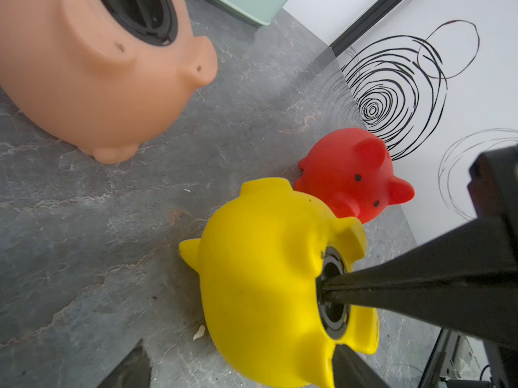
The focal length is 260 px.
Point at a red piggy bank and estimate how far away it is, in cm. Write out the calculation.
Position in the image: (348, 177)
Edges: (322, 138), (373, 218)
Apparent size = sqrt((373 - 322)^2 + (218 - 138)^2) = 95 px
True size: about 10.6 cm
Depth = focal length * true size / apparent size = 260 * 10.6 / 95 = 29.0 cm
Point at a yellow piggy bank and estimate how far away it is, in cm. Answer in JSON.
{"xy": [274, 242], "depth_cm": 13.1}
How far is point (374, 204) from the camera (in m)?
0.283
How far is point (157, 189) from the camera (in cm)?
20.1
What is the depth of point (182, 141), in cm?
23.6
